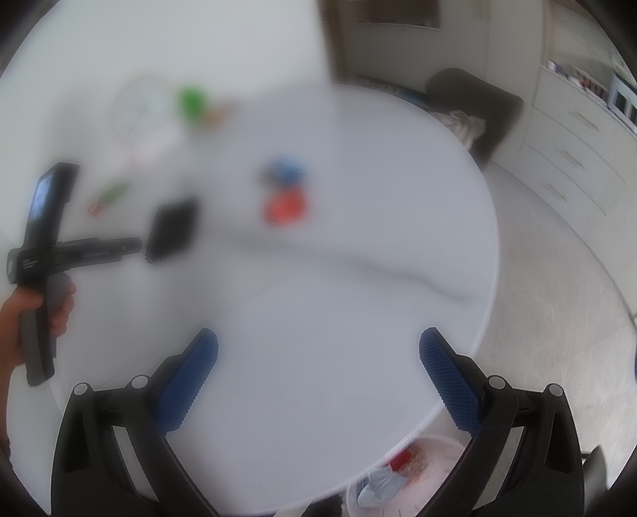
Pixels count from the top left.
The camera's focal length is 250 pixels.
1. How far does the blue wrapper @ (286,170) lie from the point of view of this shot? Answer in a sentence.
The blue wrapper @ (286,170) appears at a camera distance of 0.389 meters.
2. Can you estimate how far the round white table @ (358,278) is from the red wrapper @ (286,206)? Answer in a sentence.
From the red wrapper @ (286,206) to the round white table @ (358,278) it is 0.150 meters.
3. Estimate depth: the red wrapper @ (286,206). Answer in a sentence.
The range from the camera to the red wrapper @ (286,206) is 0.352 meters.
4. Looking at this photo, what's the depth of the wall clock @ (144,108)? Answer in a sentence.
The wall clock @ (144,108) appears at a camera distance of 0.549 meters.
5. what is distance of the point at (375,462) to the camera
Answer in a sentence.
The depth of the point at (375,462) is 0.176 meters.
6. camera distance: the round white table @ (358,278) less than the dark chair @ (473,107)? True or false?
True
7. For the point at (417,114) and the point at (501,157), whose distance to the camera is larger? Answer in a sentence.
Given the point at (417,114) and the point at (501,157), the farther one from the lens is the point at (501,157).
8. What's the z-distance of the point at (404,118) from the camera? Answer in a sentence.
In camera coordinates, the point at (404,118) has a depth of 0.506 meters.
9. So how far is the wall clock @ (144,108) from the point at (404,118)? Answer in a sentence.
Going straight from the wall clock @ (144,108) to the point at (404,118) covers 0.818 meters.
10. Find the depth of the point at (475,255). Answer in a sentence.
The depth of the point at (475,255) is 0.280 meters.
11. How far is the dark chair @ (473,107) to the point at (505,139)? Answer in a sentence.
Going straight from the dark chair @ (473,107) to the point at (505,139) covers 0.180 meters.
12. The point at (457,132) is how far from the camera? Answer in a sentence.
From the lens, the point at (457,132) is about 0.625 meters away.
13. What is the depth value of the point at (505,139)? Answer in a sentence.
Relative to the camera, the point at (505,139) sits at a depth of 0.500 meters.
